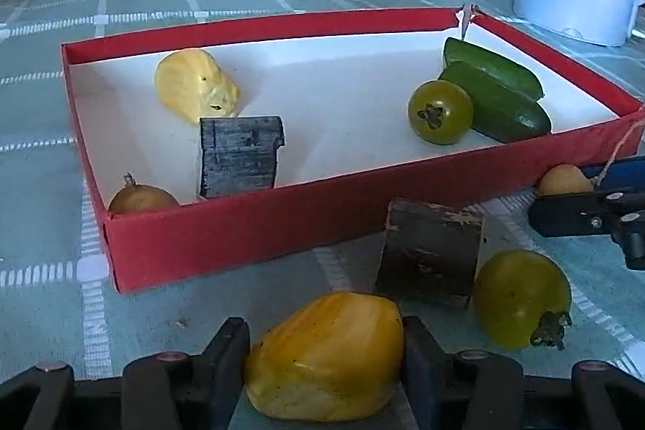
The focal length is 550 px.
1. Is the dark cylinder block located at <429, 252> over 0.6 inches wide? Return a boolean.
True
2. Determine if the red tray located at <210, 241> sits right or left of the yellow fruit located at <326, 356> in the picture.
Left
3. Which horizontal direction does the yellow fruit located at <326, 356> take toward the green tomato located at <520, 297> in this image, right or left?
Right
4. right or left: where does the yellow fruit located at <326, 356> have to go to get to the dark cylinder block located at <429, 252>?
Right
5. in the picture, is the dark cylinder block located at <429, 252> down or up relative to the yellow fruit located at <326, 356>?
Up
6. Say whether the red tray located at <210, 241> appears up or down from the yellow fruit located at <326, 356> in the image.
Up
